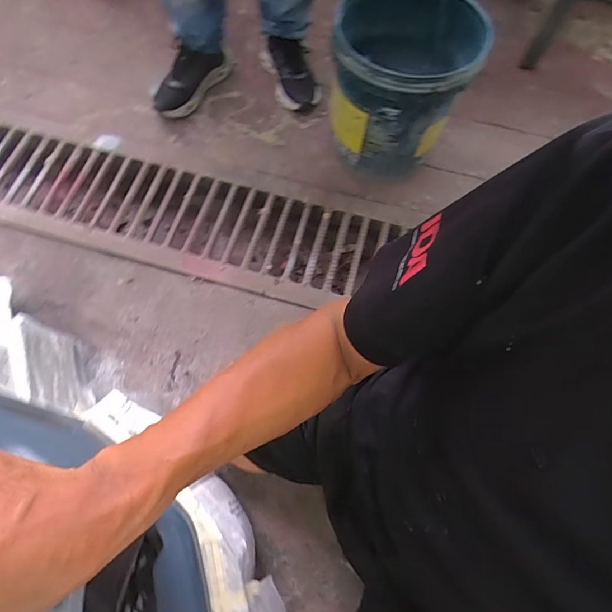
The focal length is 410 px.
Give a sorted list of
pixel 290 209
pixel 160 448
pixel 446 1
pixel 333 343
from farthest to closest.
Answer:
pixel 290 209, pixel 446 1, pixel 333 343, pixel 160 448

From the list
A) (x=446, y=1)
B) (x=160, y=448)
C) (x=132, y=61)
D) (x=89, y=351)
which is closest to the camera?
(x=160, y=448)

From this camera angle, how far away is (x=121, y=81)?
1150mm

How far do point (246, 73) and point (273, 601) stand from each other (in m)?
1.25

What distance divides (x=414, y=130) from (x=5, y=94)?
3.616 feet

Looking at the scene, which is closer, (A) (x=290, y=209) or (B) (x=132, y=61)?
(A) (x=290, y=209)

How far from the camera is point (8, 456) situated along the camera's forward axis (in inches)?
9.40

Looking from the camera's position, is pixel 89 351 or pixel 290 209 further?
pixel 290 209

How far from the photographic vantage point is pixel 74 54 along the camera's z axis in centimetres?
117.1

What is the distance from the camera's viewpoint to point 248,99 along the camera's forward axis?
1.12 meters

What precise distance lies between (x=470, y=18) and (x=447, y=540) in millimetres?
992

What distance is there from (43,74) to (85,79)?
164mm

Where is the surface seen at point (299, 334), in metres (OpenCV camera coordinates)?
(-0.006, 0.025, 0.355)

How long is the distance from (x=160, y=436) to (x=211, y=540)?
0.41 meters

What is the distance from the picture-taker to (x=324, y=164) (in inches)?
40.26

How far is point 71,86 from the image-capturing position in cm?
113.5

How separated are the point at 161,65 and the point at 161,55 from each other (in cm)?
2.7

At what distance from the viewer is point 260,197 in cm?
105.2

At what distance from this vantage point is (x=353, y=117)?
87.6 centimetres

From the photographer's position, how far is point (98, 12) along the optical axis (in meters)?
1.18

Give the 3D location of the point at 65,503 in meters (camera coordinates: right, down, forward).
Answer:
(-0.138, 0.113, 0.231)

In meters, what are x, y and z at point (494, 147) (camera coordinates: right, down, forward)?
(0.514, -0.433, 1.118)
